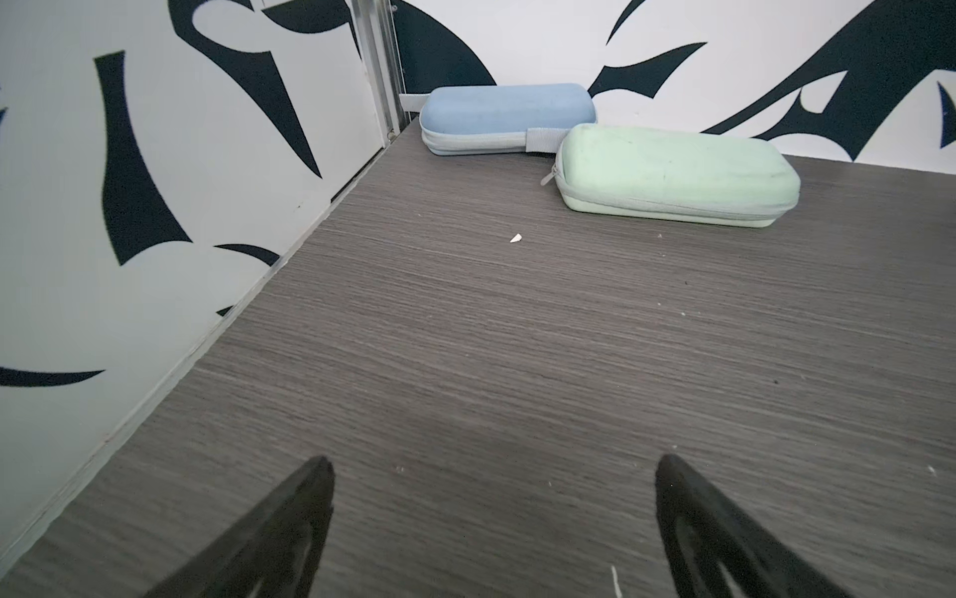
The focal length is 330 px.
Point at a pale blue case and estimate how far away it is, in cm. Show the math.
Location: (504, 111)
Opposite edges: (419, 122), (596, 117)
Apparent span = sqrt((596 - 419)**2 + (122 - 117)**2) = 177 px
Physical span ~ 18.0 cm
Depth = focal length * physical span / apparent span = 330 * 18.0 / 177 = 33.6 cm
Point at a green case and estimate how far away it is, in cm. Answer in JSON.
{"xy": [673, 171], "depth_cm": 25.3}
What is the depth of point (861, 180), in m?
0.314
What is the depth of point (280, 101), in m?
0.307
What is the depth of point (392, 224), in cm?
28.0
